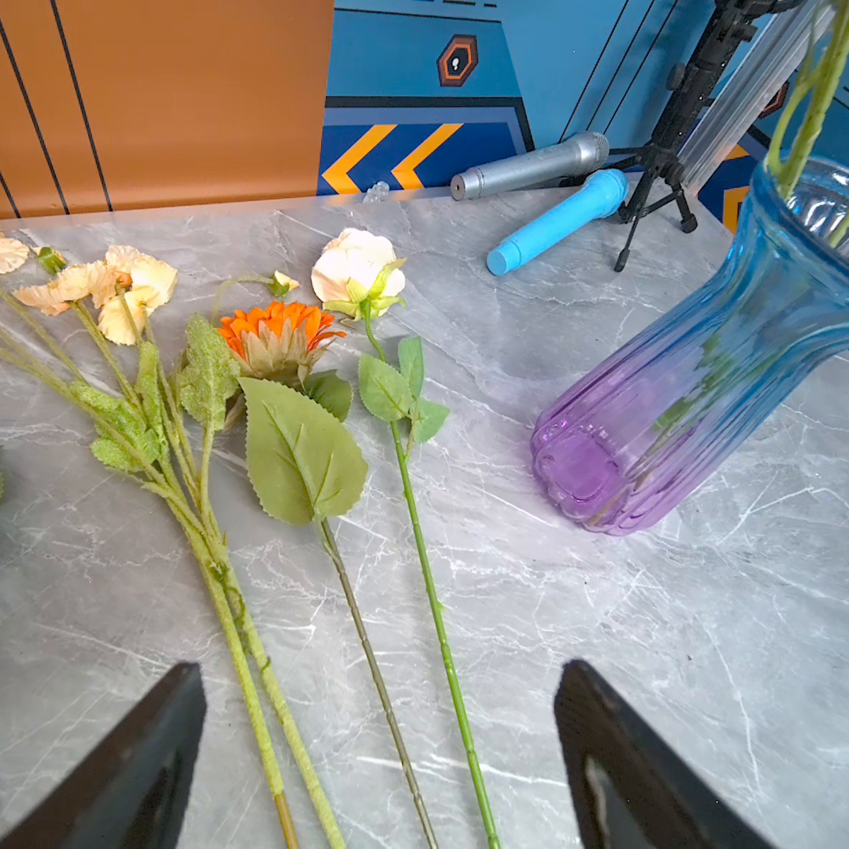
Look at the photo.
Operator: Does the hand's line of travel pass the orange daisy at (279, 340) at a distance of 0.04 metres or less?
Robot: no
Operator: Would a 0.099 metres advance of the TCP along its approach vector fall short of the orange daisy at (279, 340)?
Robot: yes
Operator: Report the distance the vase at (647, 426) lies ahead of the fingertips along the gripper's heading.
Robot: about 0.188 metres
Operator: State the lateral offset of the vase at (647, 426) with respect to the gripper tips.
Robot: right: 0.156 metres
